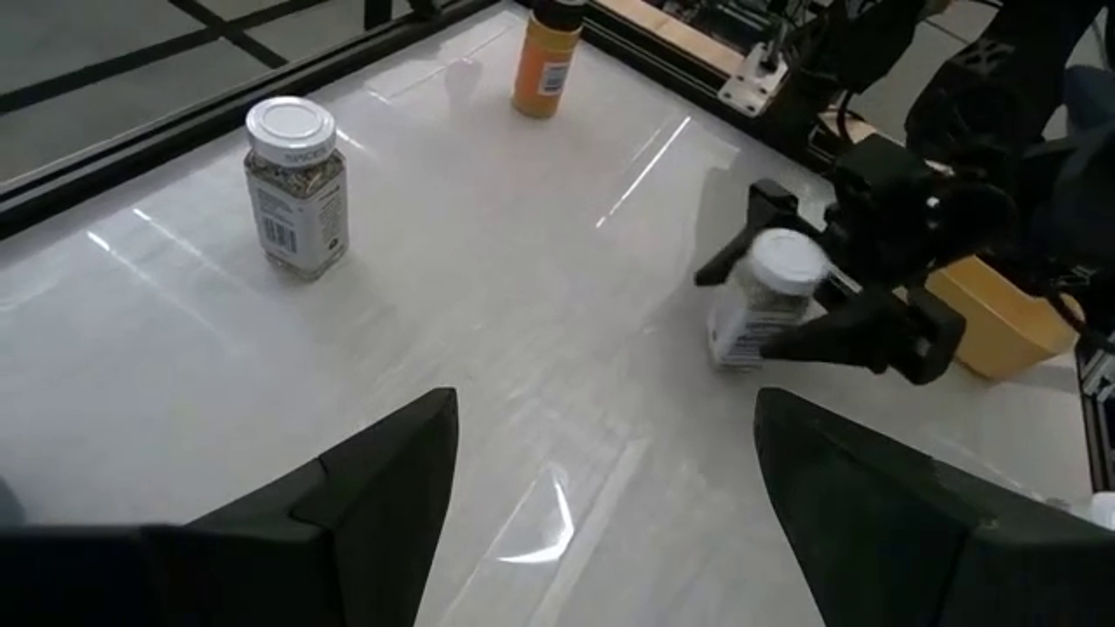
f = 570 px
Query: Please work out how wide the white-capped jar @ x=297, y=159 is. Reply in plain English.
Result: For the white-capped jar @ x=297, y=159, the width is 5.3 centimeters.
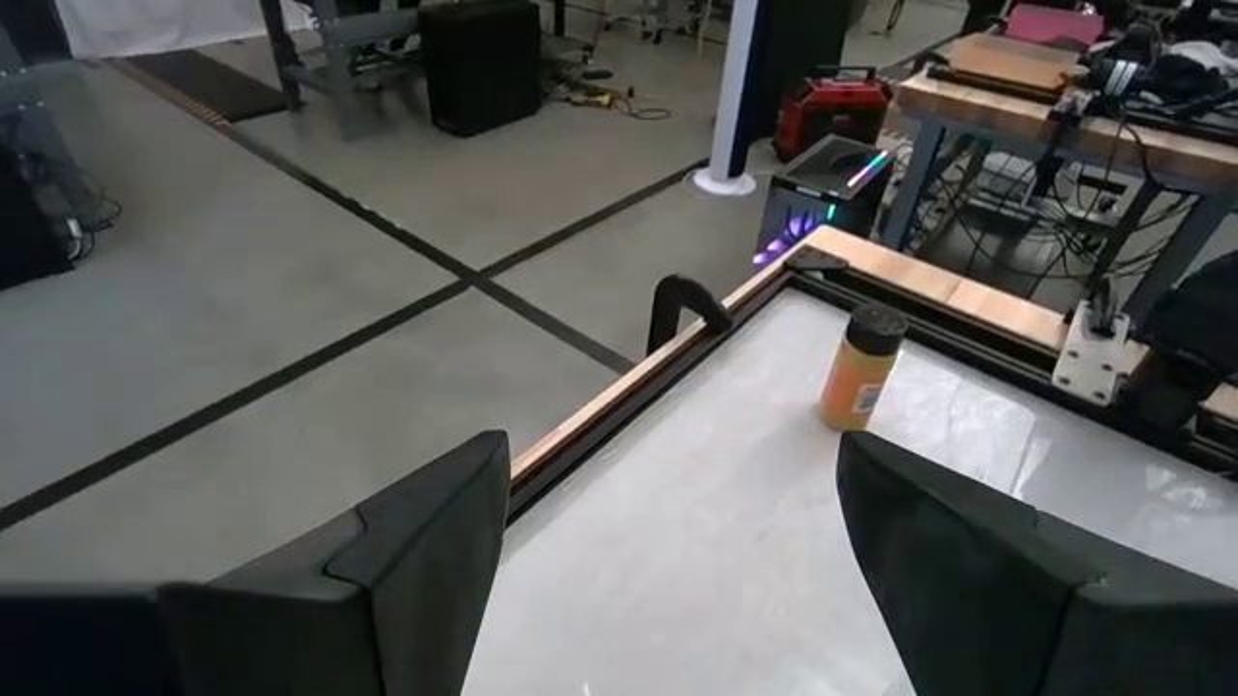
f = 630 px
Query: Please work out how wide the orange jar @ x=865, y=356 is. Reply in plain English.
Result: For the orange jar @ x=865, y=356, the width is 4.5 centimeters.
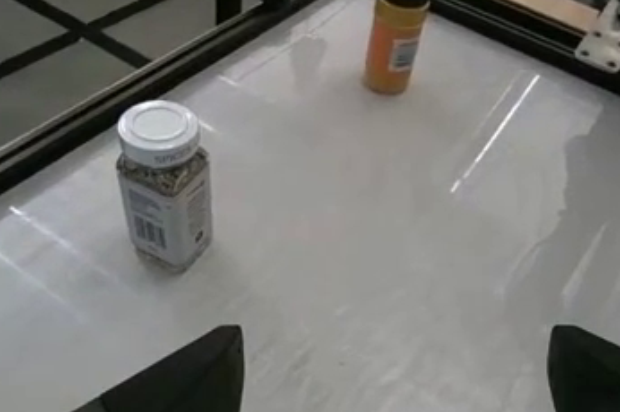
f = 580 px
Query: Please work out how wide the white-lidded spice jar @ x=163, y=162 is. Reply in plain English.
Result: For the white-lidded spice jar @ x=163, y=162, the width is 5.2 centimeters.
